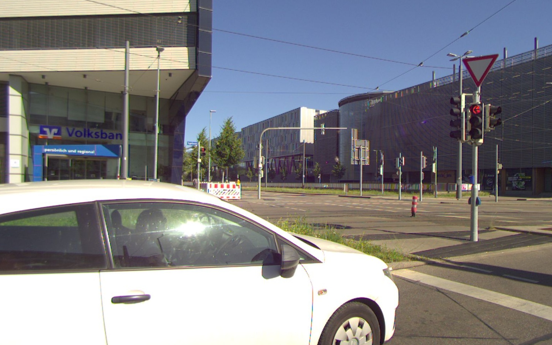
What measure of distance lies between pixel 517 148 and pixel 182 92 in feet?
189

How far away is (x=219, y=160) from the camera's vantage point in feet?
118

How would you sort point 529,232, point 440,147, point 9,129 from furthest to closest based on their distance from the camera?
1. point 440,147
2. point 9,129
3. point 529,232

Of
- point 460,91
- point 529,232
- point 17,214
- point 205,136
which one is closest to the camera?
point 17,214

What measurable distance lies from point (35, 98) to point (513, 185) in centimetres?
6903

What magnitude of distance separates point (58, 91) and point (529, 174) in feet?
220

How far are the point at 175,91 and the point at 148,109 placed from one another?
11.2 ft

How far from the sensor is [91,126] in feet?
104

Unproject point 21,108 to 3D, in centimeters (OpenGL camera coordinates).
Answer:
(-1868, 452, -2842)

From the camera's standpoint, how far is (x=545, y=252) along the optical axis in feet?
23.5

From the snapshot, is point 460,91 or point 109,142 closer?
point 460,91

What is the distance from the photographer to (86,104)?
31.9 meters

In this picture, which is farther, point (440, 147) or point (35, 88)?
point (440, 147)

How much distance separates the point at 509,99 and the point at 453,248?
6862 centimetres

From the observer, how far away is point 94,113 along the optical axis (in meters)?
32.0

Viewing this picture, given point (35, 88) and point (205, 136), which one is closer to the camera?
point (35, 88)

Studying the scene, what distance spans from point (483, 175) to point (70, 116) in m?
67.0

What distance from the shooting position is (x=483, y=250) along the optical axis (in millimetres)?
7335

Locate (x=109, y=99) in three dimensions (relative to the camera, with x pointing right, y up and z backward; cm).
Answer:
(-1408, 600, -3255)

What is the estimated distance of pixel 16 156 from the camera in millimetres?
28029

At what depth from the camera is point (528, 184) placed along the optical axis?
199ft

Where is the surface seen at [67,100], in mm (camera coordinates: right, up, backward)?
(-16860, 5573, -31252)

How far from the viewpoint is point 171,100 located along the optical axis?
1368 inches
